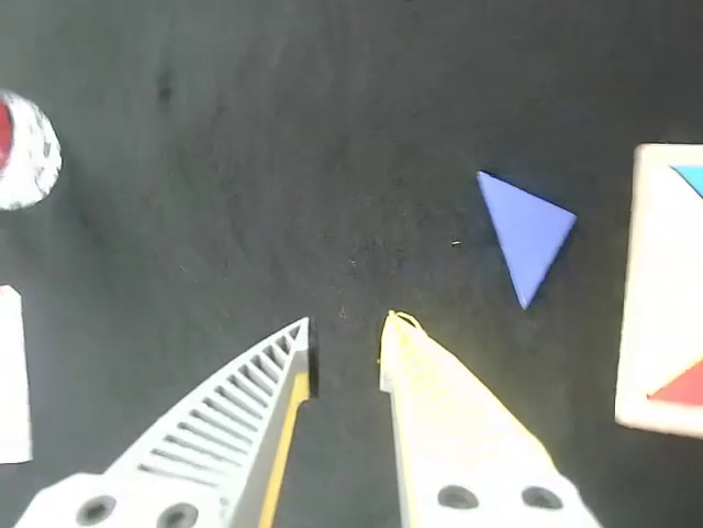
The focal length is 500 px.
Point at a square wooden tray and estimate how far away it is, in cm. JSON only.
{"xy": [650, 286], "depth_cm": 22.1}
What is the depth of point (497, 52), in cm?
24.3
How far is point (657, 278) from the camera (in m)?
0.220
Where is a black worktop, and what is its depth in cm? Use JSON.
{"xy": [221, 165], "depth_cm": 27.0}
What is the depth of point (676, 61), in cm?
22.5
